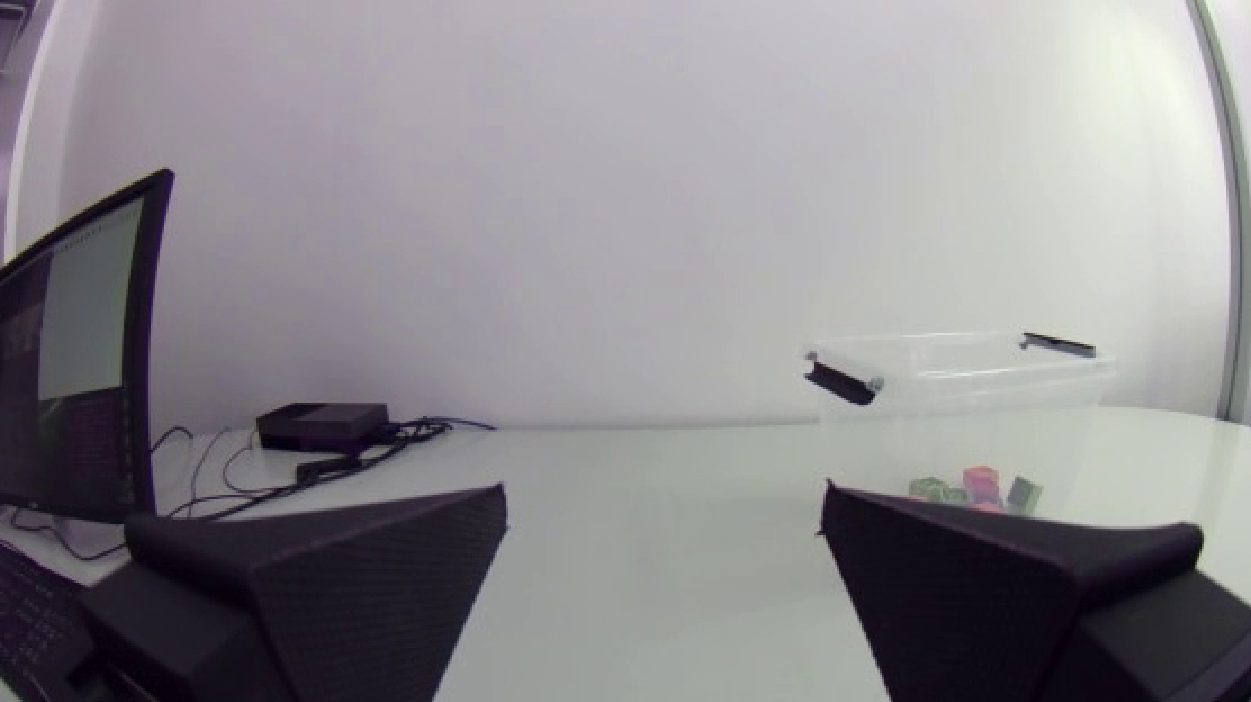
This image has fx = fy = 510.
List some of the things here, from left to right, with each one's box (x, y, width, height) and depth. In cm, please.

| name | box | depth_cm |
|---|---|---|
| black box | [256, 403, 133, 51] | 69.8 |
| clear plastic bin | [806, 331, 310, 187] | 33.6 |
| green block | [1006, 477, 36, 38] | 36.3 |

